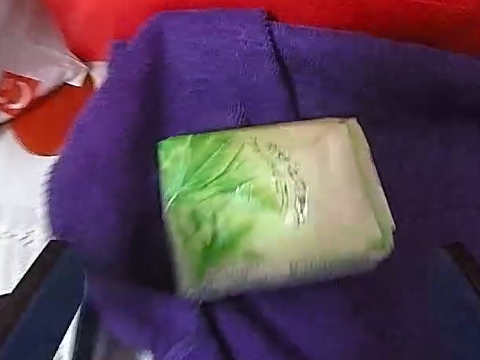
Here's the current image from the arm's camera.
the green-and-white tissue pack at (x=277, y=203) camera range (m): 0.154
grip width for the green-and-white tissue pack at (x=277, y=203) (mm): 76
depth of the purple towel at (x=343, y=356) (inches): 6.3
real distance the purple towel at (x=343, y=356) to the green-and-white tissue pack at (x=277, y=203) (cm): 6.6
